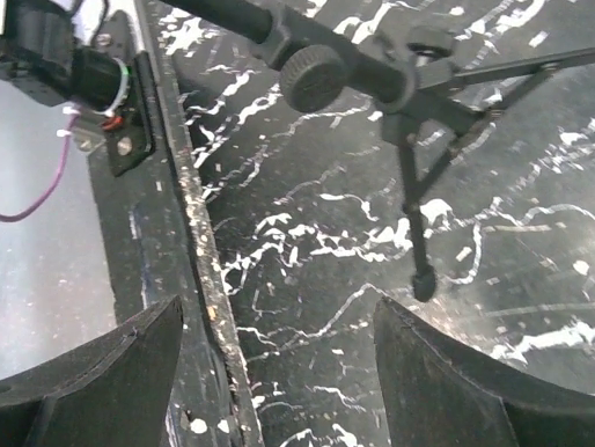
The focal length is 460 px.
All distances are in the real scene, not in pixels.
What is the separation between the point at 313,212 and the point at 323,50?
0.211m

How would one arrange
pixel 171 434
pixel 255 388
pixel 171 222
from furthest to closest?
pixel 171 222, pixel 171 434, pixel 255 388

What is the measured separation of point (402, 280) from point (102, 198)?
36.8 centimetres

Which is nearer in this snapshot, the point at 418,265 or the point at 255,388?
the point at 418,265

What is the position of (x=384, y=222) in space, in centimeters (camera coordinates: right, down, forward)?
(6.3, 0.0, 33.0)

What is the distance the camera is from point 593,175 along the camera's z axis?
0.874 feet

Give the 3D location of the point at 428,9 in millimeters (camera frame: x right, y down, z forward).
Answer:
(94, -153, 336)

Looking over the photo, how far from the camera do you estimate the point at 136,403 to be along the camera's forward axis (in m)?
0.101

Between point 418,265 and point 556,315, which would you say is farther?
point 418,265

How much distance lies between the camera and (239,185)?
41.0cm

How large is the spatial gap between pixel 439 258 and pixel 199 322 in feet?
0.750

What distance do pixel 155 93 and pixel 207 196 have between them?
15.0 cm

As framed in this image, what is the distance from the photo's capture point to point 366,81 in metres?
0.189

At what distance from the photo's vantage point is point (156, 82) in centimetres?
49.6

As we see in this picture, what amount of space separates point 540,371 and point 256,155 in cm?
26.9

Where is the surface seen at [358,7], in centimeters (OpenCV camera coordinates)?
(4.8, -17.0, 36.8)

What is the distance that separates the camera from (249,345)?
0.380 metres

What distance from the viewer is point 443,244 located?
0.306m

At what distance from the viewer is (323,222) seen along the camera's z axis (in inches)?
14.08

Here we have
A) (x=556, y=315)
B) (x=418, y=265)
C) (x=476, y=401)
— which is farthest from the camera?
(x=418, y=265)

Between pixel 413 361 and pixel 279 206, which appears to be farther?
pixel 279 206

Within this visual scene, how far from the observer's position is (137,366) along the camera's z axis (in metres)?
0.102

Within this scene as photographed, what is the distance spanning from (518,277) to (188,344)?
11.40 inches
